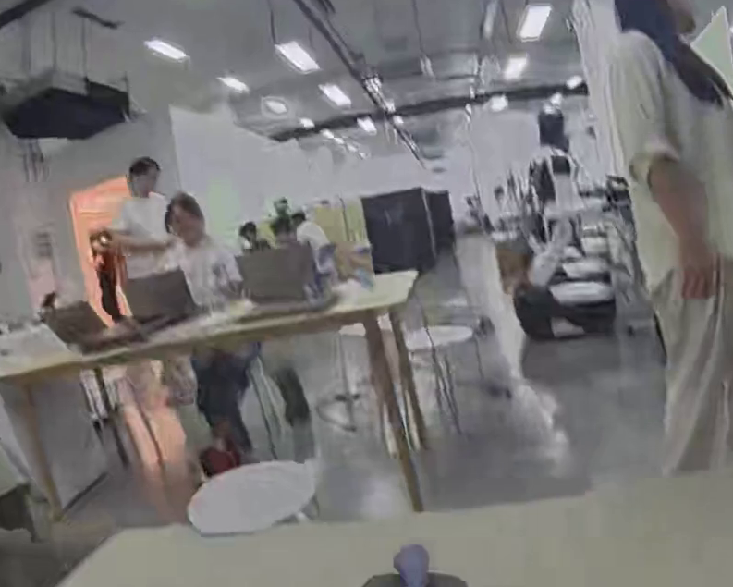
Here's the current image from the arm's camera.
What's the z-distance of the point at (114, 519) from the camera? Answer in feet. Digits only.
6.5

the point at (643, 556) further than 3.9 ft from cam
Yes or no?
No

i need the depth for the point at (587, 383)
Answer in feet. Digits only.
8.5

